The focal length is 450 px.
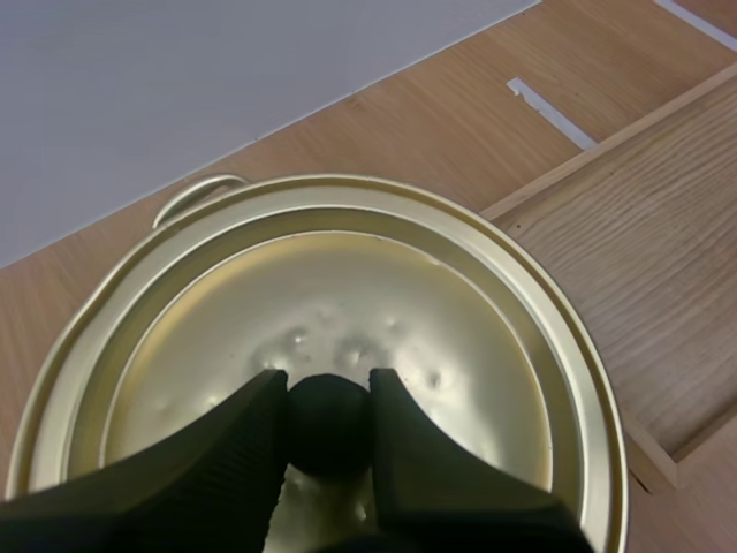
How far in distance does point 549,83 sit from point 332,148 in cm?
17.3

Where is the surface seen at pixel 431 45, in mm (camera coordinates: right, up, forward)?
(43, 180, 348)

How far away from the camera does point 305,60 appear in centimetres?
29.2

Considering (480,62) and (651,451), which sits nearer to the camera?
(651,451)

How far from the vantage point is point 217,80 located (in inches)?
10.45

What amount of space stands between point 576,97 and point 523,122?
4.9cm

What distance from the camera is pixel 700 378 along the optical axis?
22.6cm

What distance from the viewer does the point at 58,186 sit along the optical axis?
0.260m

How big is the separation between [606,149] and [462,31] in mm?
158

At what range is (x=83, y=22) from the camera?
203 millimetres

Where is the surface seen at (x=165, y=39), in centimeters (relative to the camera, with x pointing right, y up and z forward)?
(-11.0, 12.2, 23.0)

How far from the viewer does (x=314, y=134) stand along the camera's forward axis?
324 mm

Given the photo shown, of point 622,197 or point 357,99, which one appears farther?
point 357,99

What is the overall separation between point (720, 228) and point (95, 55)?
356 millimetres

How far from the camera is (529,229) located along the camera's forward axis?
10.61 inches

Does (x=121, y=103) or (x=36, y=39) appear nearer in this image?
(x=36, y=39)

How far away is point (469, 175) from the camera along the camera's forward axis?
301 mm
